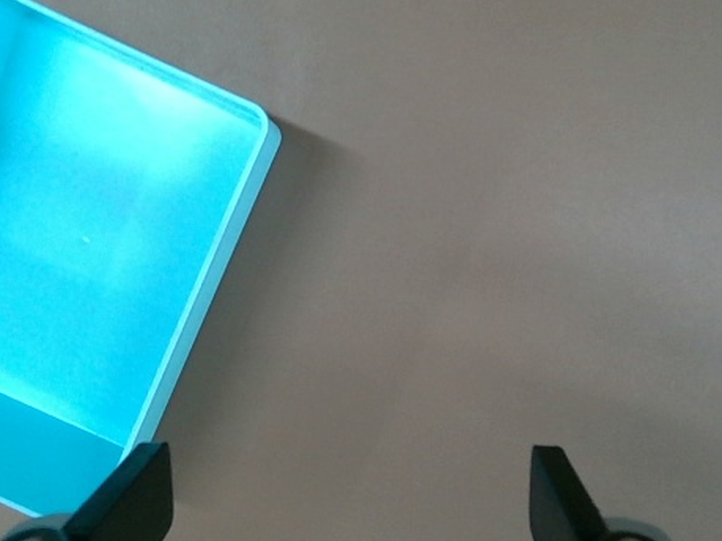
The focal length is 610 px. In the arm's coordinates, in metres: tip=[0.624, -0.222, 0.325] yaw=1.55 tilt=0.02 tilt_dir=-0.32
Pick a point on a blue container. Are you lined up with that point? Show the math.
Blue container: pixel (71, 183)
Spot straight below the gripper: (379, 282)
Error right in the image ≈ -0.245 m
Error up in the image ≈ 0.085 m
Image right, in the arm's axes = (cos(yaw), sin(yaw)) = (cos(1.55), sin(1.55)) = (0.021, 1.000)
Image up, in the arm's axes = (-sin(yaw), cos(yaw)) = (-1.000, 0.021)
Move = error right × image right + error up × image up = -0.245 × (0.021, 1.000) + 0.085 × (-1.000, 0.021) = (-0.090, -0.243) m
Target = tip + move = (0.624, -0.222) + (-0.090, -0.243) = (0.534, -0.465) m
Length of the move = √((-0.090)² + (-0.243)²) = 0.259 m
Lined up (within 0.02 m)? 0.259 ≥ 0.02, so no
